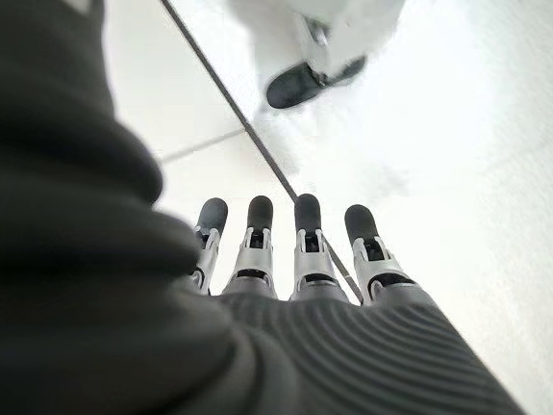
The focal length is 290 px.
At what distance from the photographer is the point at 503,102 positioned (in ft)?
1.56

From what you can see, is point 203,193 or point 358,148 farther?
point 358,148

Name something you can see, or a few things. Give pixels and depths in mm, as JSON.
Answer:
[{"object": "pale floor", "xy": [478, 155], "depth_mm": 501}]

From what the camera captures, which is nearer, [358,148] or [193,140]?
[193,140]

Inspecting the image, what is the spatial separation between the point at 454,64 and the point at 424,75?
0.04 m

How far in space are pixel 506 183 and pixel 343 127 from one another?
11.33 inches

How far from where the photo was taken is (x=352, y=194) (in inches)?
22.17

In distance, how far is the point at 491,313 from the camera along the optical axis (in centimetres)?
56.2

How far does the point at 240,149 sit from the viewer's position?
483mm

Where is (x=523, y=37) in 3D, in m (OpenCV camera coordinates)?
(0.370, -0.255, 0.447)

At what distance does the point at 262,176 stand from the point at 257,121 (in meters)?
0.13

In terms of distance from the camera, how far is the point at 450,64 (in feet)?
1.56

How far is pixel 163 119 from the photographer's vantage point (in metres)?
0.34

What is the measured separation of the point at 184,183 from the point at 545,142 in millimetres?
565

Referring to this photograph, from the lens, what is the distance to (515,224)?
0.52 meters

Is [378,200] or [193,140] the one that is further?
[378,200]

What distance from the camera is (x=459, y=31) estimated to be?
0.46 metres

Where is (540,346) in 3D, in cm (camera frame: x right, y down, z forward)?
(50.5, 26.5, 55.9)
